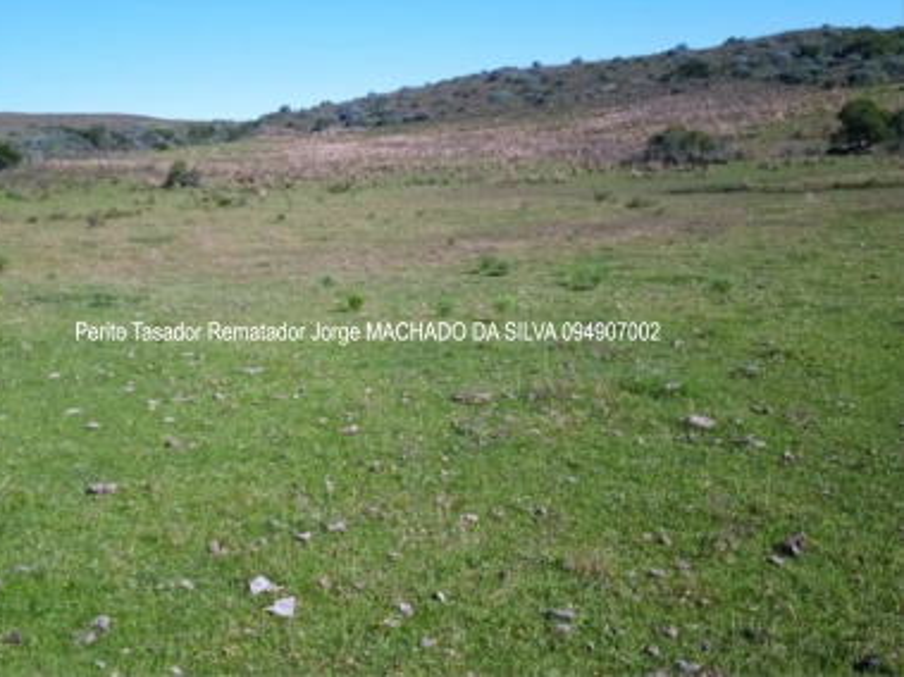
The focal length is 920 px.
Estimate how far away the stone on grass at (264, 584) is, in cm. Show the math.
Edge pixels: (248, 590), (278, 585)
True size ≈ 22.6 cm
Size in the image = √((278 − 248)² + (590 − 585)²) = 30 px
Distance = focal length × true size ÷ size in the image = 920 × 22.6 ÷ 30 = 693.1 cm
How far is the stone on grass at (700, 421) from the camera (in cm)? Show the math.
Edge pixels: (683, 419), (716, 425)
True size ≈ 36.5 cm
Size in the image = √((716 − 683)² + (425 − 419)²) = 34 px
Distance = focal length × true size ÷ size in the image = 920 × 36.5 ÷ 34 = 987.6 cm
